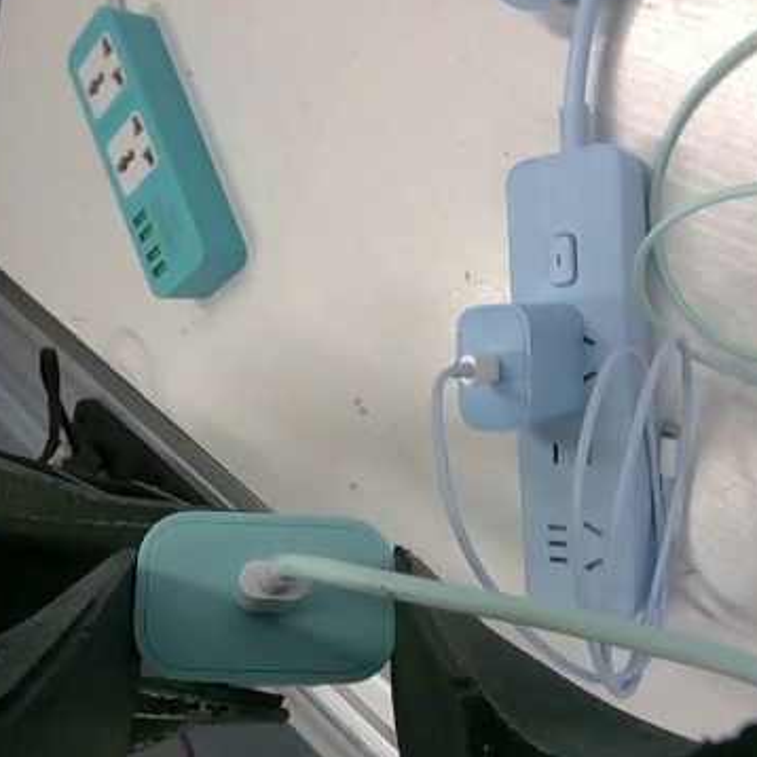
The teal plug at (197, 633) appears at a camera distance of 5.1 in.
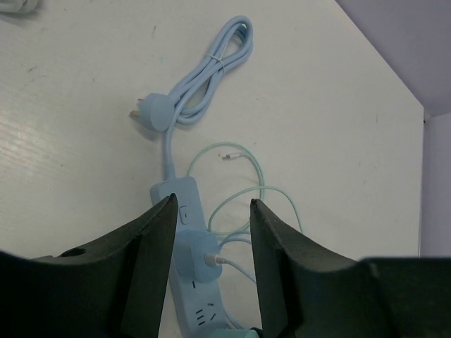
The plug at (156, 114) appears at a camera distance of 10.5 in.
